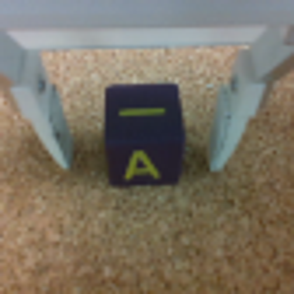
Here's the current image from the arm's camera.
<question>How wide must the gripper open to fit around the dark purple cube seen at (141,131)? Answer in a sentence.</question>
<answer>Measured across, the dark purple cube seen at (141,131) comes to 34 mm.</answer>
<question>Tell me how far into the scene the dark purple cube seen at (141,131) sits, measured from the camera. Answer in a sentence.</question>
<answer>The distance between the lens and the dark purple cube seen at (141,131) is 160 mm.</answer>
